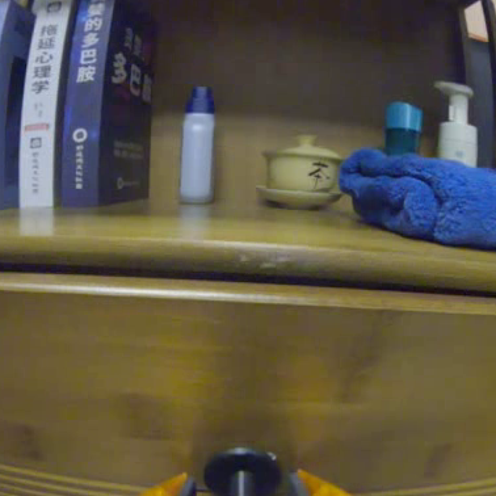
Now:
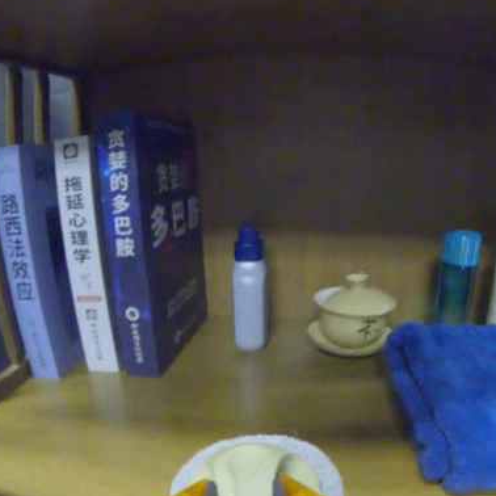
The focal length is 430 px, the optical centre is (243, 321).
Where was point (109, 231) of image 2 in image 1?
[73, 63]
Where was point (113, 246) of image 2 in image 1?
[74, 74]
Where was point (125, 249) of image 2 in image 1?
[85, 76]
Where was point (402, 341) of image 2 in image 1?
[359, 162]
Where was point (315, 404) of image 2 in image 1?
[265, 227]
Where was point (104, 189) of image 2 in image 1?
[78, 30]
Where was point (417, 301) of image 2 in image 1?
hidden
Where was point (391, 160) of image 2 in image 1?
[335, 62]
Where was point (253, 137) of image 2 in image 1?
[211, 36]
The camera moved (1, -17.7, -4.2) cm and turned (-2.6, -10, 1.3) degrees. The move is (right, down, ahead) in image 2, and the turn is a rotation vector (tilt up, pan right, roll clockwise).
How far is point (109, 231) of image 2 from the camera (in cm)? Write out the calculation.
Same point in image 1: (73, 63)
Lens distortion: too large to triangulate
Depth by eye ≈ 33.3 cm
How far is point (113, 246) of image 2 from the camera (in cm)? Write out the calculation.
Same point in image 1: (74, 74)
Lens distortion: too large to triangulate
Depth by eye ≈ 33.7 cm
